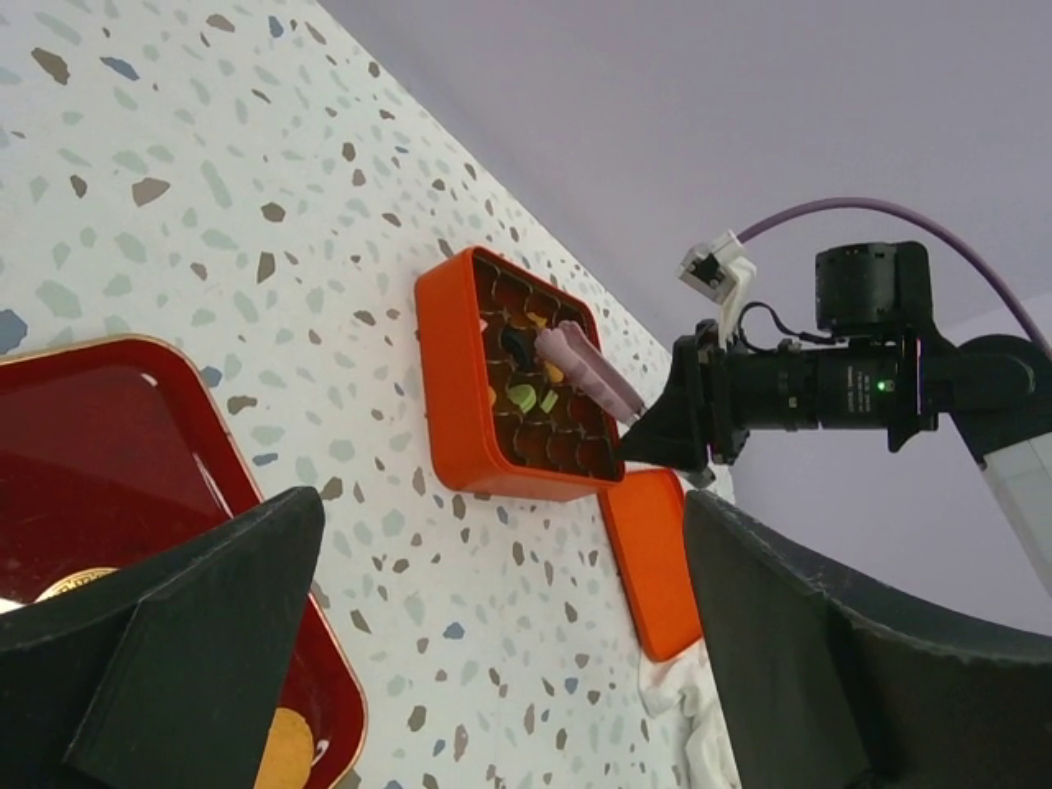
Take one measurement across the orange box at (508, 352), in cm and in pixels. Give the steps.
True span ≈ 19.8 cm
Endpoints: (491, 252), (533, 497)
Span in the image = sqrt((533 - 491)^2 + (497 - 252)^2) = 249 px
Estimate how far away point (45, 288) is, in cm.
29.7
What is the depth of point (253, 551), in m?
0.112
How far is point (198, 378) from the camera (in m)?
0.321
